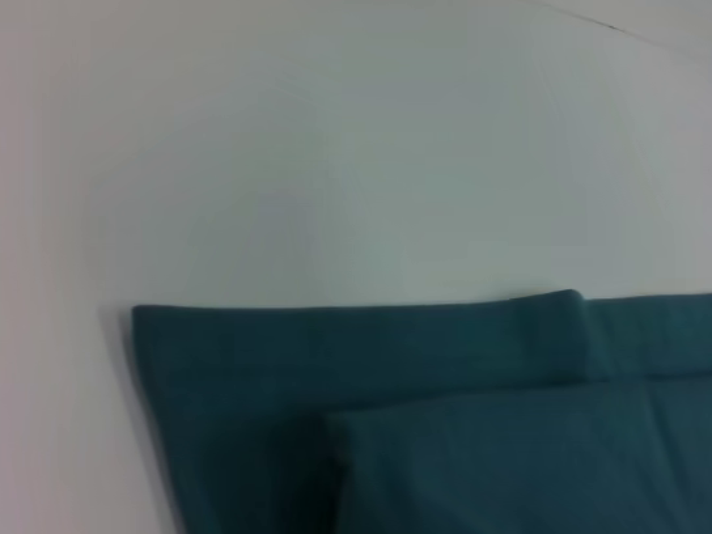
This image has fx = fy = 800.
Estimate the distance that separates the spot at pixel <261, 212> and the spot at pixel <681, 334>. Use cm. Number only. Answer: 21.2
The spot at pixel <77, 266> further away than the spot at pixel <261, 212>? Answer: no
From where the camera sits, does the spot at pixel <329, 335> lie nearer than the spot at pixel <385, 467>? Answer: no
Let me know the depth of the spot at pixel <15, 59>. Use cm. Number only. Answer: 24.5
